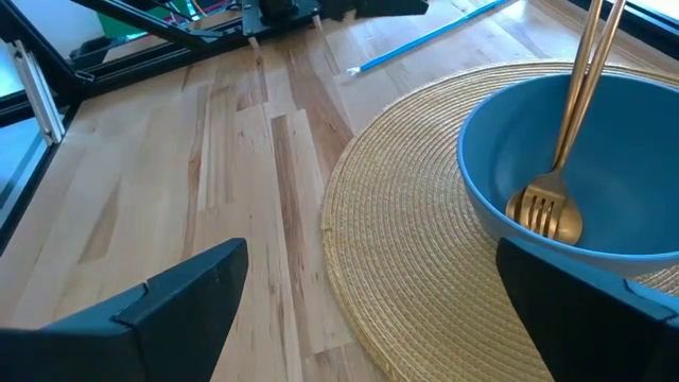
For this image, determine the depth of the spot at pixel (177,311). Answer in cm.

Approximately 6.9cm.

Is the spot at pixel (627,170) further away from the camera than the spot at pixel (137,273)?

No.

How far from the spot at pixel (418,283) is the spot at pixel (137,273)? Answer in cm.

Approximately 25.0cm.

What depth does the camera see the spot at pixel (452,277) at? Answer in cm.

Approximately 24.3cm.

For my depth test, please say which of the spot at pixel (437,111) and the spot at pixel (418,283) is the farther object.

The spot at pixel (437,111).

